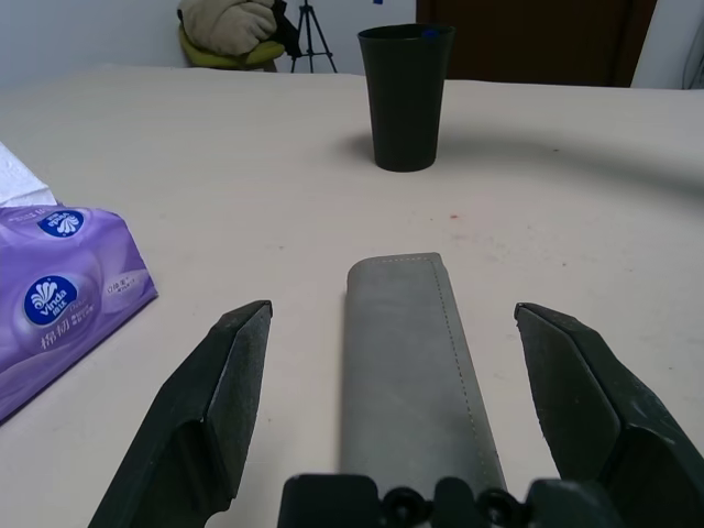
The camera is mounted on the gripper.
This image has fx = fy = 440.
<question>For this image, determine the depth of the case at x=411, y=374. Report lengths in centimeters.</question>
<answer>18.3cm</answer>
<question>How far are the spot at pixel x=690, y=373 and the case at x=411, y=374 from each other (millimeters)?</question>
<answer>137mm</answer>
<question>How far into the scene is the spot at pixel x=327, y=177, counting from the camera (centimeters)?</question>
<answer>41.3cm</answer>
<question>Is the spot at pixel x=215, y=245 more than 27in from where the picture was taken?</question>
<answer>no</answer>
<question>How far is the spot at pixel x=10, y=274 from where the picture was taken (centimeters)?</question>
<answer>20.3cm</answer>
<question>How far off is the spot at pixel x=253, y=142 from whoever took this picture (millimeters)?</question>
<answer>505mm</answer>
